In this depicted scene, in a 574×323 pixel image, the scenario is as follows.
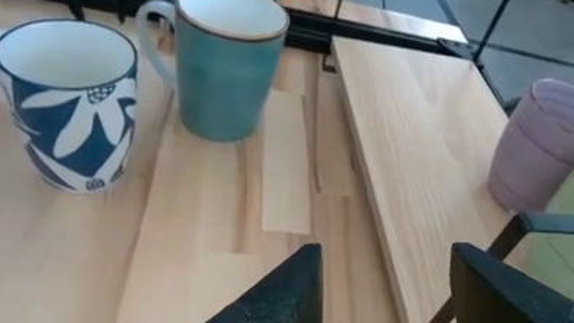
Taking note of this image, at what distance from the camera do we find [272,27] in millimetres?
417

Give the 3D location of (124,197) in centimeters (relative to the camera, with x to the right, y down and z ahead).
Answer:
(-12.8, 2.9, 39.8)

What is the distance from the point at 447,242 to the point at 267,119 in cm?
23.2

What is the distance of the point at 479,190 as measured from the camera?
1.385 feet

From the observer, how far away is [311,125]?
51.8 centimetres

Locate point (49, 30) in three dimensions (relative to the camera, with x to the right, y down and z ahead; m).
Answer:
(-0.168, -0.094, 0.367)

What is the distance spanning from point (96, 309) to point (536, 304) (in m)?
0.314

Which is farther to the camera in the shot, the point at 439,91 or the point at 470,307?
the point at 439,91

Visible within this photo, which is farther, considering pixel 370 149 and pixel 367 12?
pixel 367 12

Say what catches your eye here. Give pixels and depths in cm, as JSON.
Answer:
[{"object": "shelf", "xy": [427, 216], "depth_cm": 38.5}]

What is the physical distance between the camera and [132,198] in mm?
400

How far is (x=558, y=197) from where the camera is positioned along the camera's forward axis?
0.311m

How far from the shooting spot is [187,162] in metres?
0.441

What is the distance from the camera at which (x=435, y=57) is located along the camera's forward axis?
60.2cm

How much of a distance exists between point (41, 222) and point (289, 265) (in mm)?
329

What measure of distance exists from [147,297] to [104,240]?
0.192 feet

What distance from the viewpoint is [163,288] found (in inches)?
13.61

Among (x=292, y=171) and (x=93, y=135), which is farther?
(x=292, y=171)
